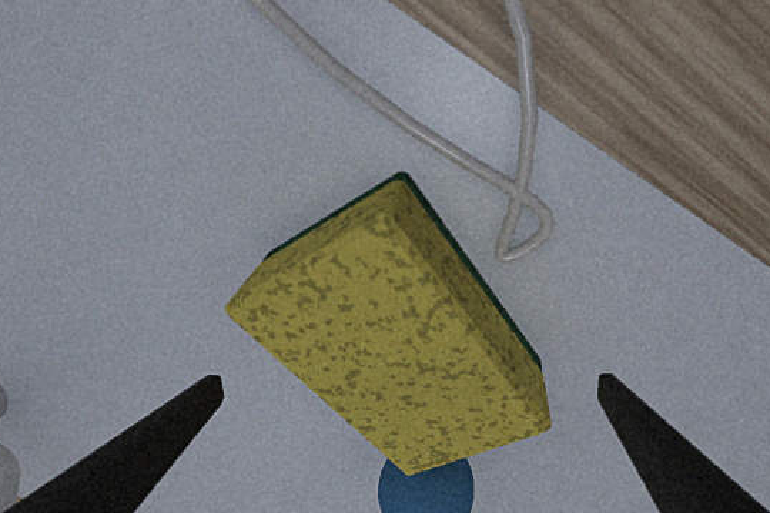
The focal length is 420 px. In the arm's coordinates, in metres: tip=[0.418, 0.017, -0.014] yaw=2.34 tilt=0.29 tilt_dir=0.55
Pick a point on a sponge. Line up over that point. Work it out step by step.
Sponge: pixel (397, 331)
Spot straight below the gripper: (416, 349)
Error right in the picture ≈ -0.005 m
Error up in the picture ≈ 0.006 m
Picture right, in the arm's axes = (cos(yaw), sin(yaw)) = (cos(2.34), sin(2.34)) = (-0.696, 0.718)
Picture up, in the arm's axes = (-sin(yaw), cos(yaw)) = (-0.718, -0.696)
Move = error right × picture right + error up × picture up = -0.005 × (-0.696, 0.718) + 0.006 × (-0.718, -0.696) = (-0.001, -0.008) m
Goal = tip + move = (0.418, 0.017) + (-0.001, -0.008) = (0.417, 0.009) m
Length of the move = √((-0.001)² + (-0.008)²) = 0.008 m
Lined up before the move (within 0.02 m)? 0.008 < 0.02, so yes
